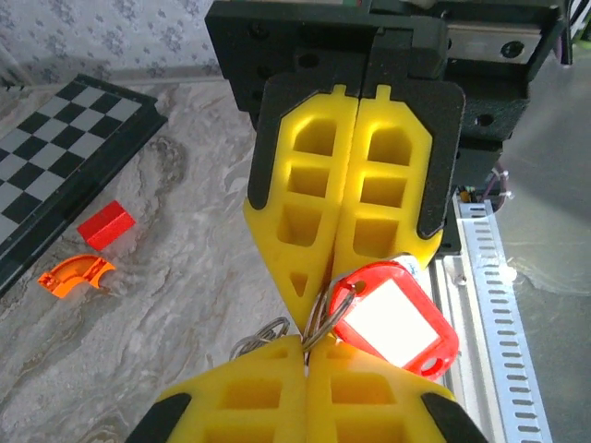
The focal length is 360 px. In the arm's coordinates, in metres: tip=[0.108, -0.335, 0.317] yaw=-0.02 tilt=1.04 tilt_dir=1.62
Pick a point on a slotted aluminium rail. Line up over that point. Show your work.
Slotted aluminium rail: at (485, 278)
Spot straight below the gripper: (340, 433)
Error right in the image: about 0.170 m
Error up in the image: about 0.150 m
Image right, in the arm's axes = (cos(yaw), sin(yaw)) = (cos(-0.02), sin(-0.02)) = (1.000, -0.020)
Image up, in the arm's axes = (-sin(yaw), cos(yaw)) = (0.020, 1.000)
Move = error right * image right + error up * image up = 0.170 * (1.000, -0.020) + 0.150 * (0.020, 1.000) = (0.173, 0.147) m
Target = tip + move = (0.108, -0.335) + (0.173, 0.147) = (0.281, -0.188) m
Distance to move = sqrt(0.173^2 + 0.147^2) = 0.227 m
Already lined up (within 0.02 m)? 0.227 >= 0.02, so no
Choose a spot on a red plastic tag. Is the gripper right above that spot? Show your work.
Red plastic tag: at (396, 318)
Spot straight below the gripper: (340, 433)
Error right in the image: about 0.023 m
Error up in the image: about 0.006 m
Image right, in the arm's axes = (cos(yaw), sin(yaw)) = (cos(-0.02), sin(-0.02)) = (1.000, -0.020)
Image up, in the arm's axes = (-sin(yaw), cos(yaw)) = (0.020, 1.000)
Move = error right * image right + error up * image up = 0.023 * (1.000, -0.020) + 0.006 * (0.020, 1.000) = (0.023, 0.006) m
Target = tip + move = (0.108, -0.335) + (0.023, 0.006) = (0.131, -0.329) m
Distance to move = sqrt(0.023^2 + 0.006^2) = 0.024 m
Lined up (within 0.02 m)? 0.024 >= 0.02, so no
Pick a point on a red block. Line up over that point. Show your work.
Red block: at (106, 224)
Spot straight below the gripper: (340, 433)
Error right in the image: about -0.281 m
Error up in the image: about 0.226 m
Image right, in the arm's axes = (cos(yaw), sin(yaw)) = (cos(-0.02), sin(-0.02)) = (1.000, -0.020)
Image up, in the arm's axes = (-sin(yaw), cos(yaw)) = (0.020, 1.000)
Move = error right * image right + error up * image up = -0.281 * (1.000, -0.020) + 0.226 * (0.020, 1.000) = (-0.276, 0.232) m
Target = tip + move = (0.108, -0.335) + (-0.276, 0.232) = (-0.168, -0.103) m
Distance to move = sqrt((-0.276)^2 + 0.232^2) = 0.361 m
Already lined up (within 0.02 m)? 0.361 >= 0.02, so no
